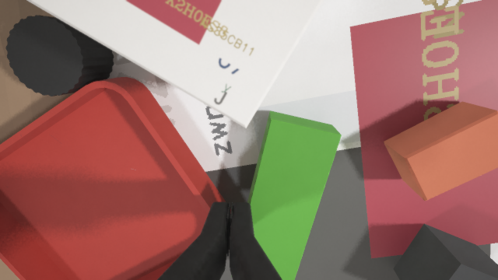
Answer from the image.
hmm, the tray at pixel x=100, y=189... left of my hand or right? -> Left.
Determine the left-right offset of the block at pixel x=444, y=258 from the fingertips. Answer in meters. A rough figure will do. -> Right 0.12 meters.
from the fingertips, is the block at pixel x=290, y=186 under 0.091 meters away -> Yes.
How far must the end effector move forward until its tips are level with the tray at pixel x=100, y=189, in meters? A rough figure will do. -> 0.03 meters.
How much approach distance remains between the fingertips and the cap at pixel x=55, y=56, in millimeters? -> 7 millimeters.
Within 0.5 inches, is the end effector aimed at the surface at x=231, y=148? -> No.
